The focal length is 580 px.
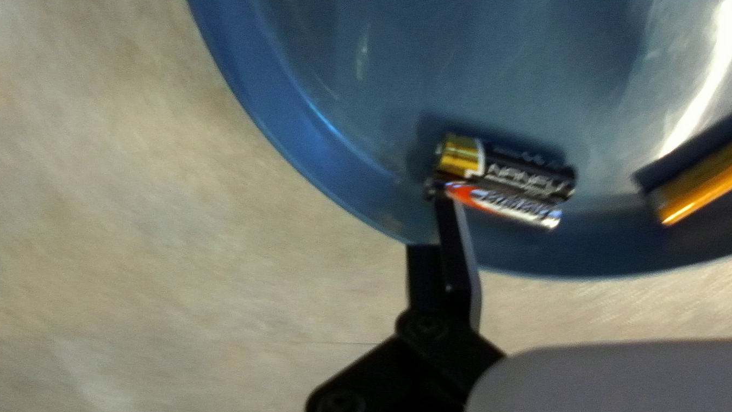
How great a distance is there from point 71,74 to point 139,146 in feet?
0.107

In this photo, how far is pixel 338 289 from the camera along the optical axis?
25.5 centimetres

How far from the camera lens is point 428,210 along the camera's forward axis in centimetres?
21.2

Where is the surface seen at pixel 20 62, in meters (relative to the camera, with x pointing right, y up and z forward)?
(-0.117, 0.049, 0.199)

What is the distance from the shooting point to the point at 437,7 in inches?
6.87

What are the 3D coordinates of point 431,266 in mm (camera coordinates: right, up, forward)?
(15, -13, 128)

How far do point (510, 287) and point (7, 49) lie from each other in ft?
0.691

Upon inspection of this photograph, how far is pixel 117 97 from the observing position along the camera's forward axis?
204 millimetres

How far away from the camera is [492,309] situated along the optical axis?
25.6 cm

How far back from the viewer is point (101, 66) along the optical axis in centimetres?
19.8

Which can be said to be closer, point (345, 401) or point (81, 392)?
point (345, 401)

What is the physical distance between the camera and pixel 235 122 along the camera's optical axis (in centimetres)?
20.7

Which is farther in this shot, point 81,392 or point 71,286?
point 81,392

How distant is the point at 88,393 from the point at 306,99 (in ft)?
0.734

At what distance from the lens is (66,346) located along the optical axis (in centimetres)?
29.0

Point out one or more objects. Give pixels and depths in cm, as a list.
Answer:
- orange battery [720, 178]: 19.0 cm

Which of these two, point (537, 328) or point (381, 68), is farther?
point (537, 328)

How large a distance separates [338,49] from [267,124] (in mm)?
34
